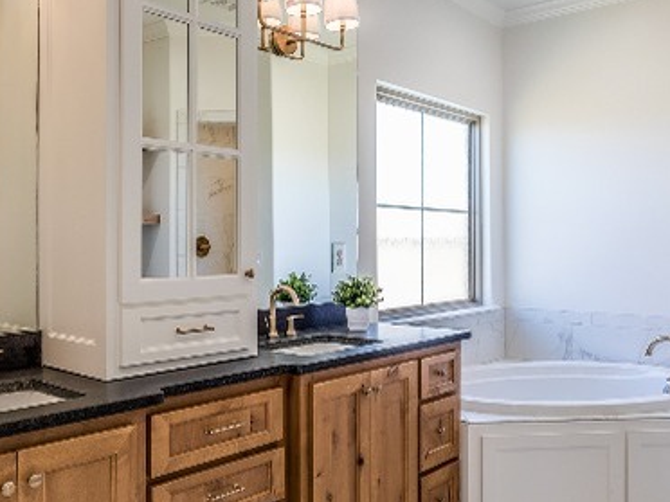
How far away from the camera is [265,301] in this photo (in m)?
2.94

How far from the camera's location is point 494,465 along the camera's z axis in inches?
117

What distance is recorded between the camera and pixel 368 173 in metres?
3.49

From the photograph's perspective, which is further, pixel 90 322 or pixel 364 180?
pixel 364 180

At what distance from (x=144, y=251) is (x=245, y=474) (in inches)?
26.6

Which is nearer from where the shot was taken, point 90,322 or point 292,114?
point 90,322

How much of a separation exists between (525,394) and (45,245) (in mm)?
2728

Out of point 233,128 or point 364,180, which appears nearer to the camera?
point 233,128

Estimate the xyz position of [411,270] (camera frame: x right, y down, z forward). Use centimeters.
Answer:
(41, 11, 402)

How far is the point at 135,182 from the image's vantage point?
6.65 ft

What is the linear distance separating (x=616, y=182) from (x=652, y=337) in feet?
2.85

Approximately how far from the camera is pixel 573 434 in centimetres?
300

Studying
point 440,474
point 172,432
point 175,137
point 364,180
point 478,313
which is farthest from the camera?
point 478,313

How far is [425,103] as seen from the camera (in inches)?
160

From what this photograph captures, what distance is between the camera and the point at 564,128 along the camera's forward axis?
14.4 feet

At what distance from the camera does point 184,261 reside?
2.18 meters

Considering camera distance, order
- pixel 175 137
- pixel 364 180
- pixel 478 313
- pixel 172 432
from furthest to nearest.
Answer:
pixel 478 313, pixel 364 180, pixel 175 137, pixel 172 432

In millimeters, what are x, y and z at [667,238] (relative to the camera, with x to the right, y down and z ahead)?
(1760, -61, 4037)

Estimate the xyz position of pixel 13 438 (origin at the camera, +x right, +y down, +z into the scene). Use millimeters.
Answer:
(-658, 383, 1491)

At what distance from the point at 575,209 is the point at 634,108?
62cm

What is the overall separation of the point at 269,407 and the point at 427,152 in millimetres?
2382

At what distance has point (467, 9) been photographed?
427 cm

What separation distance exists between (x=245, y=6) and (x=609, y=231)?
2.67m
